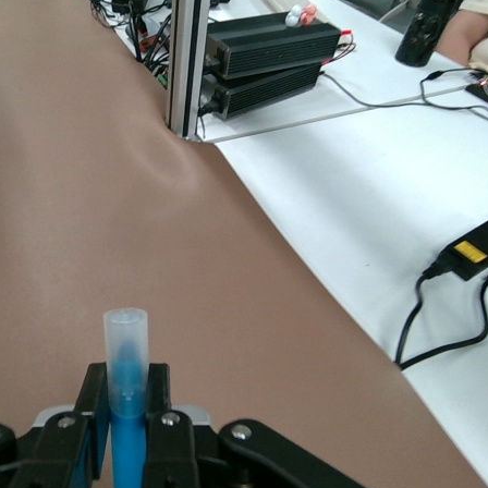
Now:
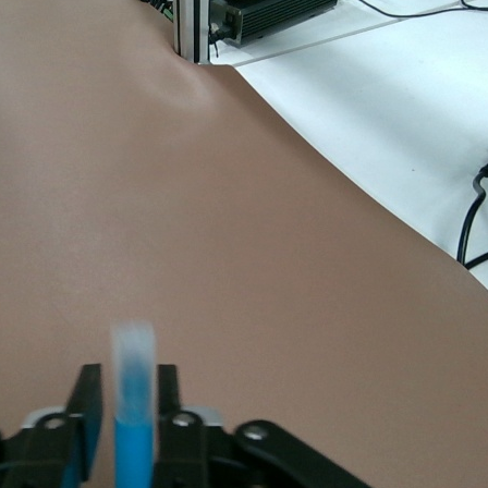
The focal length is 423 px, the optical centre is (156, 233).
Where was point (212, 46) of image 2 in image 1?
[200, 118]
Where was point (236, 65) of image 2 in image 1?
[221, 141]
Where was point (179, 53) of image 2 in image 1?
[169, 126]
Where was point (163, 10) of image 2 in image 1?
[157, 74]
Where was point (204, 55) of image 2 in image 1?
[192, 130]
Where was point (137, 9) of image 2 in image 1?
[133, 70]
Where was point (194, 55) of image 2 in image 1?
[183, 129]
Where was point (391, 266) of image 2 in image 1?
[340, 361]
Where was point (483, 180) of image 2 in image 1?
[424, 282]
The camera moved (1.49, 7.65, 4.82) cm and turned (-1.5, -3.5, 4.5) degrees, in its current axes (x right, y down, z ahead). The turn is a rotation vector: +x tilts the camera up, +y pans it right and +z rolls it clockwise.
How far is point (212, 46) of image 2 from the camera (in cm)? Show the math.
In image 1: (200, 118)
Lens distortion: small
Without the rotation = (200, 118) rotated by (1.5, 3.5, -4.5) degrees = (217, 101)
Parallax in y = 101 - 46 = 55 px
Pixels from centre = 101 - 233 = -132 px
Depth = (focal length * move down - pixels from centre * move ahead) / parallax = (423 * 7.65 - (-132) * 4.82) / 55 = (3235.95 - (-636.24)) / 55 = 3872.19 / 55 = 70.4 cm
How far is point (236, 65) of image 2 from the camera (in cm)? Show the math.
In image 1: (221, 141)
Lens distortion: small
Without the rotation = (221, 141) rotated by (1.5, 3.5, -4.5) degrees = (240, 122)
Parallax in y = 122 - 65 = 57 px
Pixels from centre = 122 - 233 = -111 px
Depth = (focal length * move down - pixels from centre * move ahead) / parallax = (423 * 7.65 - (-111) * 4.82) / 57 = (3235.95 - (-535.02)) / 57 = 3770.97 / 57 = 66.2 cm
